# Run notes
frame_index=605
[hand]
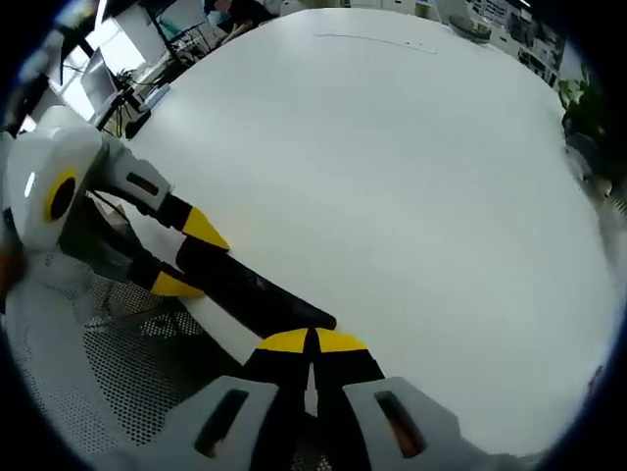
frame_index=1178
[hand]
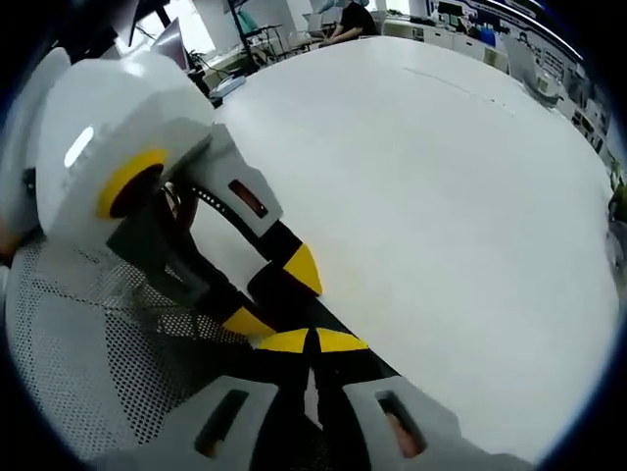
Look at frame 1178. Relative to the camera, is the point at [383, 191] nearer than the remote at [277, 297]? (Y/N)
N.
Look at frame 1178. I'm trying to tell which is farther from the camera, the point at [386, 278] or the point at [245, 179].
point at [386, 278]
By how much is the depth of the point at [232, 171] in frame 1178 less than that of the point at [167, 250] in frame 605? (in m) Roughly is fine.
0.09
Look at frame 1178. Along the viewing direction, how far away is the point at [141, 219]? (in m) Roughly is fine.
0.08
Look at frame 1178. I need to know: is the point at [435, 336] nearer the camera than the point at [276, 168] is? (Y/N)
Y.
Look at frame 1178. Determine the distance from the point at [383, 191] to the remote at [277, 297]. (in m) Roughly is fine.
0.14
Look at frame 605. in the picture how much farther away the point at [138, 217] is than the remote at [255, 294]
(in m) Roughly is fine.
0.07
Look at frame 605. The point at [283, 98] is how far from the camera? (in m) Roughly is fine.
0.23
